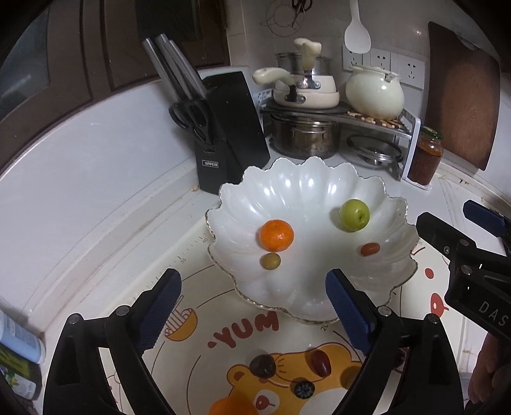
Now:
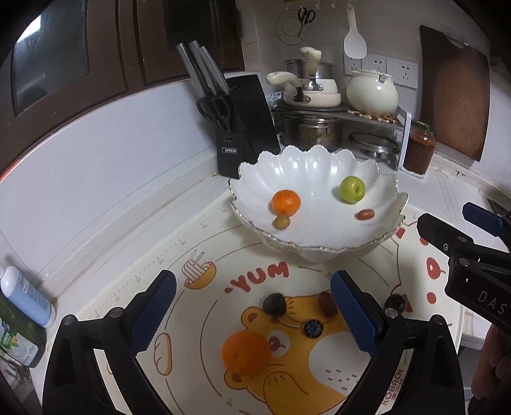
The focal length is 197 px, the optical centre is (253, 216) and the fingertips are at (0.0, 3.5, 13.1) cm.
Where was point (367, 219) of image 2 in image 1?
[371, 254]
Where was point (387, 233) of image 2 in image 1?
[393, 275]
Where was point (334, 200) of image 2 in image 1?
[333, 227]
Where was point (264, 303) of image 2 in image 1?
[251, 364]
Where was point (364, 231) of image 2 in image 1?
[367, 270]
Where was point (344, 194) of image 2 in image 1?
[346, 222]
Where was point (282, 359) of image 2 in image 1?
out of view
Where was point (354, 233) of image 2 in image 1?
[355, 273]
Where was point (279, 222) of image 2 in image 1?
[268, 262]
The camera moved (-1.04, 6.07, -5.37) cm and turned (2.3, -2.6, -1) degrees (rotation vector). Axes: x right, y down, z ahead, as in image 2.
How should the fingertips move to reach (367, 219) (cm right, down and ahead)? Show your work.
Match in image 1: (371, 254)
Lens distortion: too large to triangulate
Estimated depth ≈ 28.3 cm
Right of the camera ≈ 18.7 cm
Down from the camera ≈ 0.4 cm
From the fingertips = (right, down, depth) - fingertips = (18.7, 0.4, 28.3) - (0.0, 3.5, 13.1) = (18.7, -3.1, 15.2) cm
If I closed now, would that point be between the fingertips? no
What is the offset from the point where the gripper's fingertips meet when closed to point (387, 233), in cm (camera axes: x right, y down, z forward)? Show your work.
Match in image 1: (393, 275)
Lens distortion: too large to triangulate
Estimated depth ≈ 19.7 cm
Right of the camera ≈ 16.2 cm
Down from the camera ≈ 2.0 cm
From the fingertips = (right, down, depth) - fingertips = (16.2, 2.0, 19.7) - (0.0, 3.5, 13.1) = (16.2, -1.5, 6.6) cm
If I closed now, would that point be between the fingertips? no
